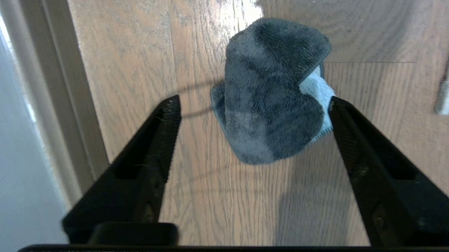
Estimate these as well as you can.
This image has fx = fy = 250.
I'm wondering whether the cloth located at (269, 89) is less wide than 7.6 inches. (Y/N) Y
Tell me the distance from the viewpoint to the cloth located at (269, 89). About 24.3 centimeters from the camera.
